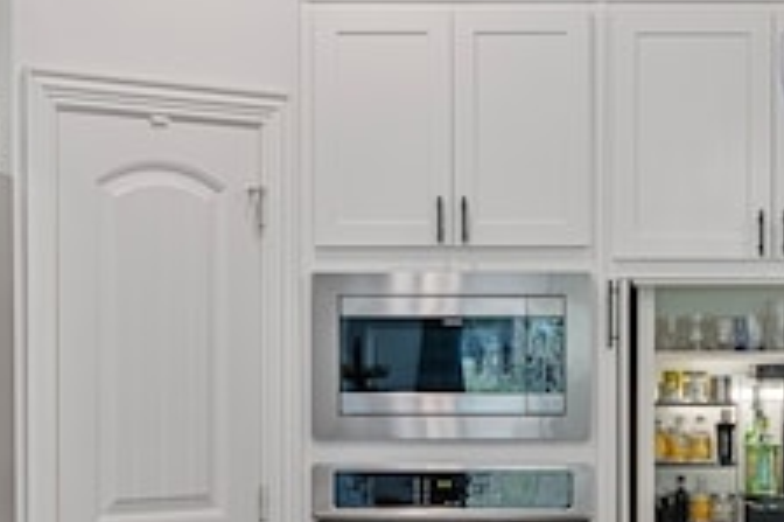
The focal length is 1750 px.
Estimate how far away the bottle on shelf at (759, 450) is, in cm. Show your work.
Edges: (759, 404), (759, 496)
True size: about 25.1 cm
Apparent size = 496 - 404 = 92 px
Distance from the camera = focal length * true size / apparent size = 1750 * 25.1 / 92 = 477.4 cm
